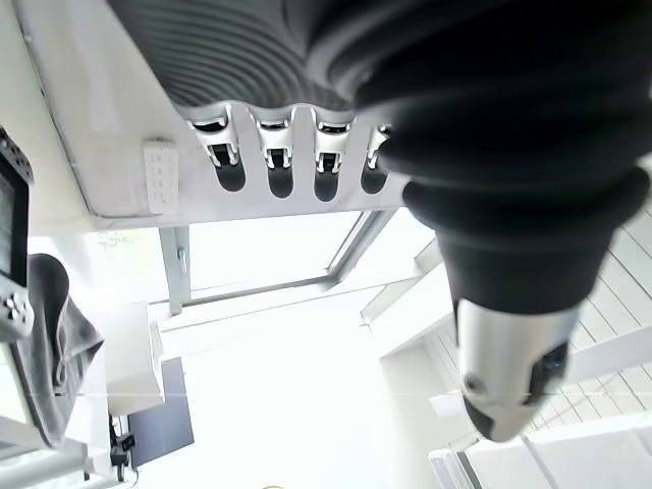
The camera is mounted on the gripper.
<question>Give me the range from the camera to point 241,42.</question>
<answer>72 mm</answer>
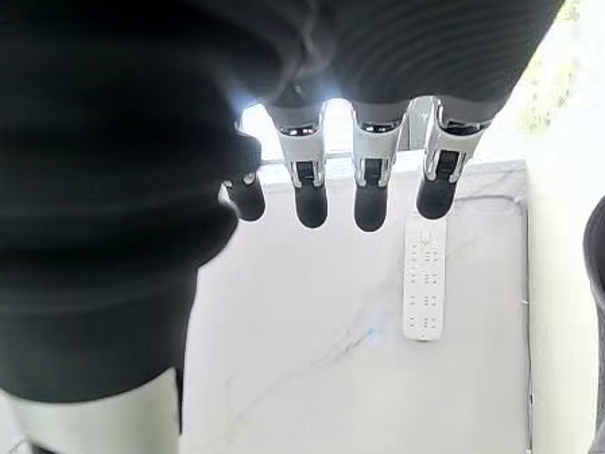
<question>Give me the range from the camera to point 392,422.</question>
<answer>743 mm</answer>
